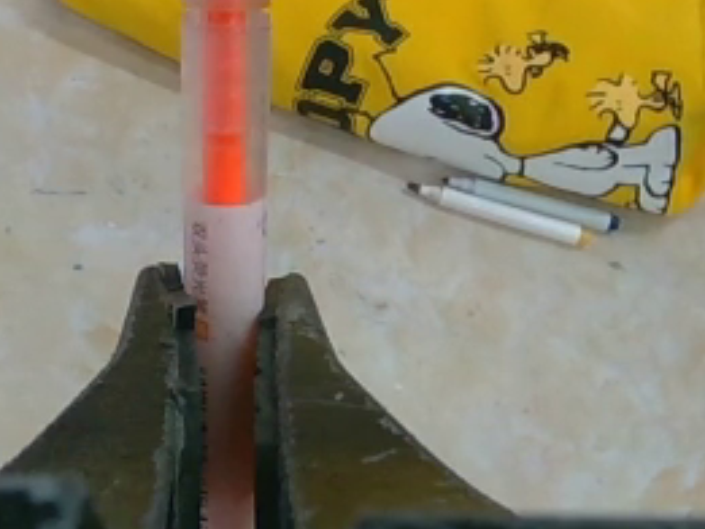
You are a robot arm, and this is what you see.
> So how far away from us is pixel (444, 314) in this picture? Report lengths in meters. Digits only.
0.477
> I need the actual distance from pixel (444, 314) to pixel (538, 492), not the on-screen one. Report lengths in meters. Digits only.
0.084
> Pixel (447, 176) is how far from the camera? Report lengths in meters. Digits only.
0.510
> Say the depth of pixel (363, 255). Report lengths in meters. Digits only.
0.483
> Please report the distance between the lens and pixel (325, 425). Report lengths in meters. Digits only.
0.095
